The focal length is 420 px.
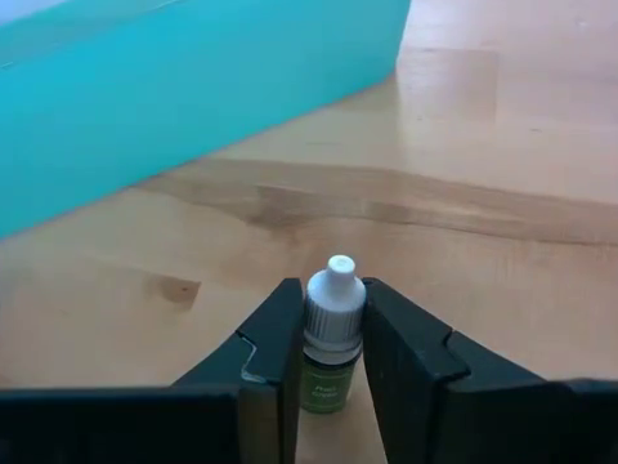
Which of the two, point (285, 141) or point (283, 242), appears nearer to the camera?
point (283, 242)

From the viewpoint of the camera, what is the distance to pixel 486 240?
0.14m

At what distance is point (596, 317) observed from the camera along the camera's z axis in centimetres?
12.7

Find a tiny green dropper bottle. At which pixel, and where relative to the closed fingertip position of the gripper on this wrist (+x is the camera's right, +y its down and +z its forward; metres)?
(328, 351), offset (-0.003, 0.010, -0.011)

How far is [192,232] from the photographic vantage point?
16.1 cm

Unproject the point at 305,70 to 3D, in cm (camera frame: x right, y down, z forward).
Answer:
(-0.1, -6.3, 16.4)

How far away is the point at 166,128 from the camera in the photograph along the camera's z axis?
0.16 metres

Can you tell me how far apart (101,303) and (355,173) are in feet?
0.35

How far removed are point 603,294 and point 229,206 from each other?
0.13m

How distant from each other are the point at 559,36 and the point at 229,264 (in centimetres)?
17.5

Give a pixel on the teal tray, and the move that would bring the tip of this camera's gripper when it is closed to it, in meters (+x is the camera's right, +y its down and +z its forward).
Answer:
(134, 89), offset (-0.066, -0.065, 0.028)

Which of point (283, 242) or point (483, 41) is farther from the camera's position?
point (483, 41)

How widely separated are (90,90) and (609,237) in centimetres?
17.4

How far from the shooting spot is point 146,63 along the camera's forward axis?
0.13m

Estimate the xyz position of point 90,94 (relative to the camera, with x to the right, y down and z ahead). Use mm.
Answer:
(-70, -44, 132)

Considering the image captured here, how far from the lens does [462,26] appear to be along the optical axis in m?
0.20

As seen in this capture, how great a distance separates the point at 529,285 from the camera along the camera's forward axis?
13.5cm

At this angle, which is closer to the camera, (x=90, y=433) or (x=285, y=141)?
(x=90, y=433)

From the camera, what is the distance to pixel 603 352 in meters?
0.12
